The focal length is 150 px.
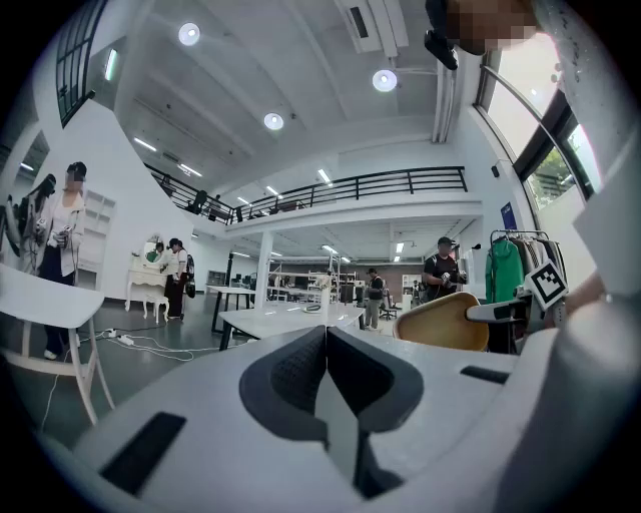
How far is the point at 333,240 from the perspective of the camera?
5054 mm

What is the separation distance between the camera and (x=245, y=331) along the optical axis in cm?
56.8

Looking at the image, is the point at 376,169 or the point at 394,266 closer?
the point at 376,169

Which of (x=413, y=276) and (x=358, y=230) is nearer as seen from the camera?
(x=358, y=230)

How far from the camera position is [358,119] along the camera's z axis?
3.798 meters

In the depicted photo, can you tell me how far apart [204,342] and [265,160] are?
6090 millimetres

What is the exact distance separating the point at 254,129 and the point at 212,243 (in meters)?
4.679

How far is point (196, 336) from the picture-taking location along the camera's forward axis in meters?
1.648

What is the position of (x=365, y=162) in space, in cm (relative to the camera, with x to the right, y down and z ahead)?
(125.8, -270.2, 407.5)

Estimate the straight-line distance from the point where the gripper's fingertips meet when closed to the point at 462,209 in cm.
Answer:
366.7

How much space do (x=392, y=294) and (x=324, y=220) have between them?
5543 millimetres

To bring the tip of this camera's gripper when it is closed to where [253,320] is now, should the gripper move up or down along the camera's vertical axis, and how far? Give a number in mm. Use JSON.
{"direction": "down", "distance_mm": 327}

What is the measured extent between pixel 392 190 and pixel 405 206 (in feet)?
2.029

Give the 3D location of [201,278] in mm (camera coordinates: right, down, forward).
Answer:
(-4695, 990, 4896)

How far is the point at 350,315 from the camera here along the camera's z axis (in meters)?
1.114

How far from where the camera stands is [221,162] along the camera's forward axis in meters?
5.388

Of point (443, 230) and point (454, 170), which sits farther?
point (443, 230)

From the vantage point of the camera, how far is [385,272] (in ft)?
23.524

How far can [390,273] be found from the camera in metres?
7.076

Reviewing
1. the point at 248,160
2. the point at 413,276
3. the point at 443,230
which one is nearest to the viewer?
the point at 443,230

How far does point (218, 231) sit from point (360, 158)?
5431mm

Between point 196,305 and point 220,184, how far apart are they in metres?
6.024

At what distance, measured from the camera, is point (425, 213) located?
2.636m

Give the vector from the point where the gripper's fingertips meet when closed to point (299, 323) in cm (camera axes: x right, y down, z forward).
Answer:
(-14.2, 35.6, 71.2)

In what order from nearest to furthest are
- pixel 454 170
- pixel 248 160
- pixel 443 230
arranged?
pixel 454 170, pixel 443 230, pixel 248 160

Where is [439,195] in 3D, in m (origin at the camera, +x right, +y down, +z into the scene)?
(2.325, -1.138, 2.493)

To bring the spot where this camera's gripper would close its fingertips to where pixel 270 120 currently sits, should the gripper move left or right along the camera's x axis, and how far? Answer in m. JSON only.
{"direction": "left", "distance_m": 1.359}
